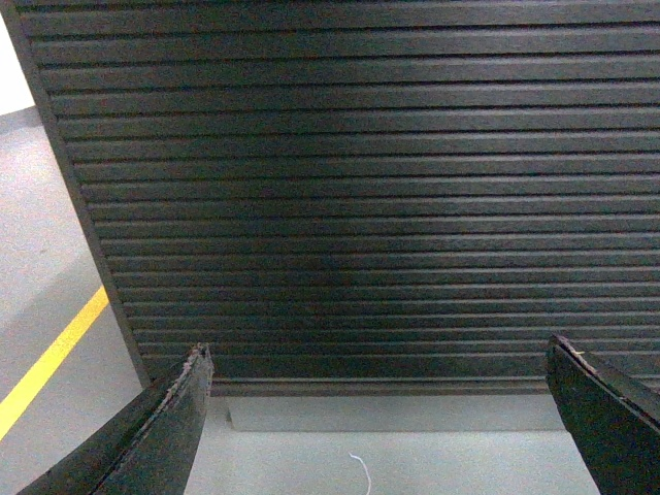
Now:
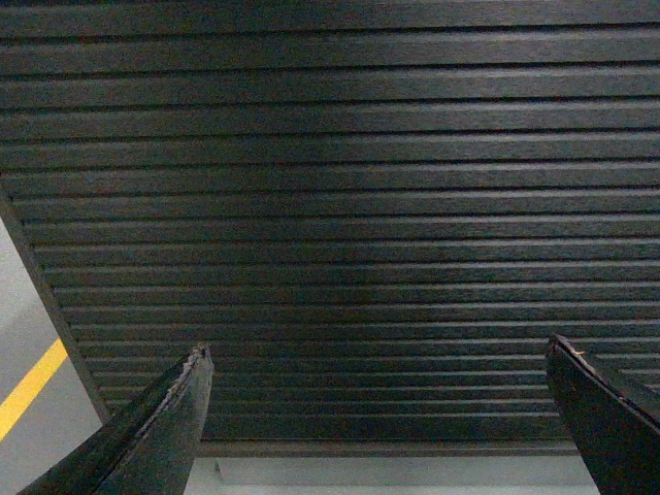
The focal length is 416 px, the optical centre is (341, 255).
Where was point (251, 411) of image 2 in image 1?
[262, 359]
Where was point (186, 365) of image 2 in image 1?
on the gripper
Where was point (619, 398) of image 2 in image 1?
on the gripper
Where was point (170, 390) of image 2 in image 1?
on the gripper
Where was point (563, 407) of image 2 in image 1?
on the gripper
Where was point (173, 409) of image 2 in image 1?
on the gripper
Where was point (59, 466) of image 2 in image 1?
on the gripper
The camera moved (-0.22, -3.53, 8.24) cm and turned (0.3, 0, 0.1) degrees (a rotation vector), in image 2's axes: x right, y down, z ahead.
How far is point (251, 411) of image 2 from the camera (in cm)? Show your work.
Same point in image 1: (262, 359)
Lens distortion: small
Without the rotation = (262, 359) rotated by (-0.3, 0, -0.1) degrees = (262, 361)
Shift in y = 361 - 411 = -50 px
Pixels from centre = 361 - 255 = 106 px
Depth = (focal length * move down - pixels from centre * move ahead) / shift = (416 * (-3.53) - 106 * 8.24) / (-50) = (-1468.48 - 873.44) / (-50) = -2341.92 / (-50) = 46.8 cm
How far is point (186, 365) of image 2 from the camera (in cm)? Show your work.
Same point in image 1: it moves with the camera, so can't triangulate
Depth: about 8.9 cm
